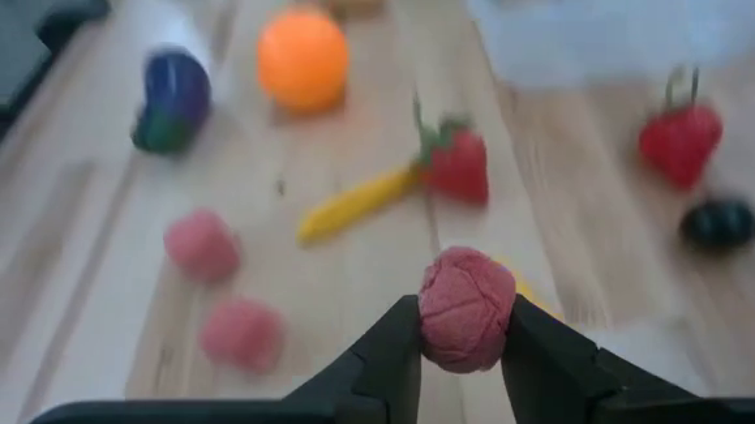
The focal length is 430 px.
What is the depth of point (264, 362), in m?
0.157
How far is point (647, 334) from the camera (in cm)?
15.5
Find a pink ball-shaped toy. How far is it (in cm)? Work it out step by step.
Position in the image: (467, 292)
Edges: (450, 371), (477, 252)
Span in pixels = sqrt((477 - 450)**2 + (371 - 252)**2) = 122 px
Real span ~ 2.7 cm
Depth = focal length * real span / span in pixels = 430 * 2.7 / 122 = 9.5 cm
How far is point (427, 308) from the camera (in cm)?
9.3
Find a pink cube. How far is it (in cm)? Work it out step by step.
Position in the image: (241, 334)
Edges: (204, 323), (282, 344)
Span in pixels = sqrt((282 - 204)**2 + (344 - 323)**2) = 81 px
Real span ~ 3.0 cm
Depth = focal length * real span / span in pixels = 430 * 3.0 / 81 = 15.9 cm
